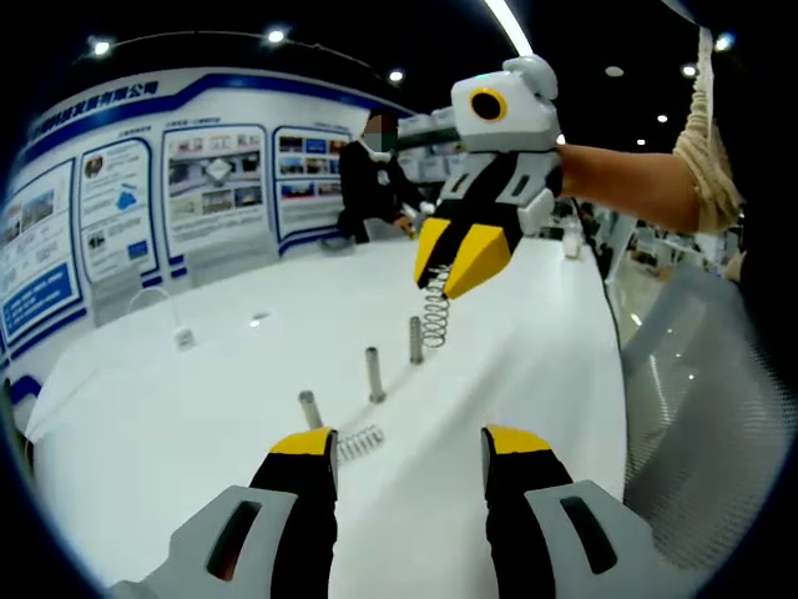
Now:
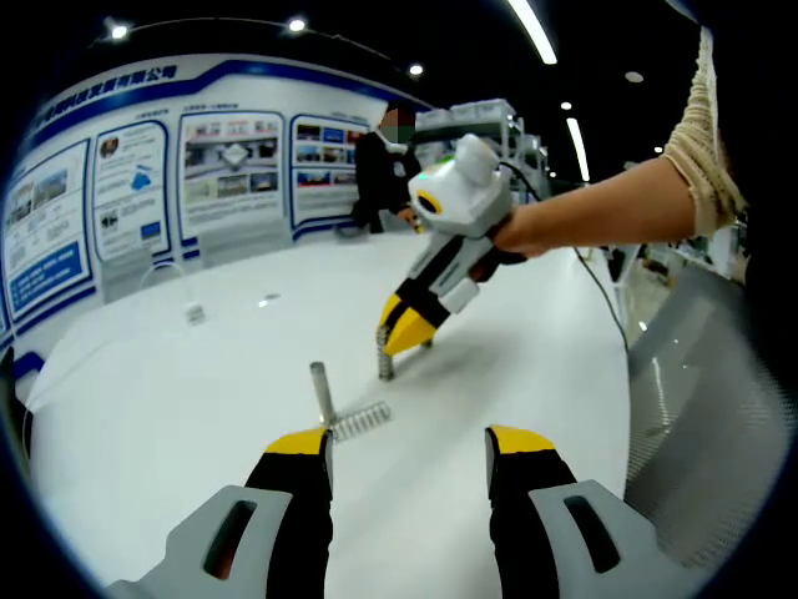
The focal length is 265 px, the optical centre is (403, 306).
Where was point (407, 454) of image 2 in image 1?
[403, 473]
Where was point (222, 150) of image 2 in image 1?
[206, 165]
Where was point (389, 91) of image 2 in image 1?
[370, 99]
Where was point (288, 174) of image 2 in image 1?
[272, 187]
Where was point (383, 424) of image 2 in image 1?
[377, 448]
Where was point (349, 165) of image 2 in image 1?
[333, 175]
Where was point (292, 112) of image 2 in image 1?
[274, 125]
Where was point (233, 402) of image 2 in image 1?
[229, 428]
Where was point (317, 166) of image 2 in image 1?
[300, 178]
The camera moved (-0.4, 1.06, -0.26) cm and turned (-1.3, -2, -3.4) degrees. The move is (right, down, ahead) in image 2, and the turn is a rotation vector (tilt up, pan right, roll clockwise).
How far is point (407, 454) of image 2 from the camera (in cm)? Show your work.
Same point in image 1: (403, 473)
Lens distortion: too large to triangulate
Estimated depth ≈ 17.5 cm
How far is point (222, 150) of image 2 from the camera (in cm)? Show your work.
Same point in image 1: (206, 165)
Lens distortion: too large to triangulate
Estimated depth ≈ 144.6 cm
